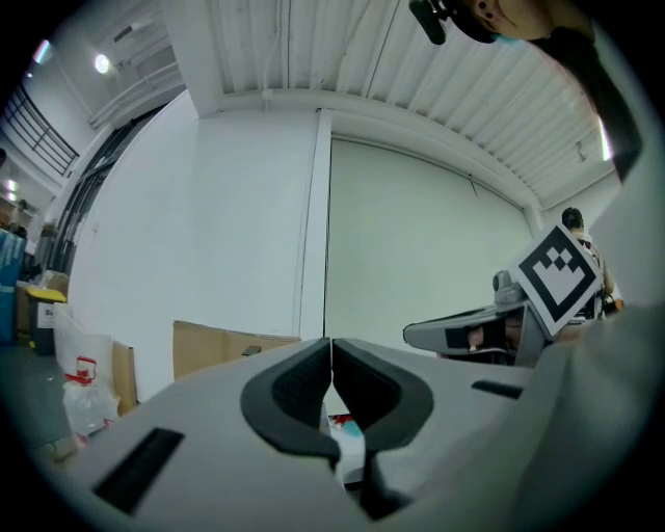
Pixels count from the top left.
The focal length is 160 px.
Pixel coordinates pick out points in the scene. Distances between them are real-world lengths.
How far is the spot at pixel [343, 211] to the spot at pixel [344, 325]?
75.2cm
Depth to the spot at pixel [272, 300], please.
65.2cm
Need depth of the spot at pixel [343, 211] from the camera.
106.7cm
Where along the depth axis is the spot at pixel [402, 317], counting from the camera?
91.9cm
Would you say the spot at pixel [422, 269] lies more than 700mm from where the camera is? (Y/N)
Y
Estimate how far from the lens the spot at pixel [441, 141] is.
122.7cm
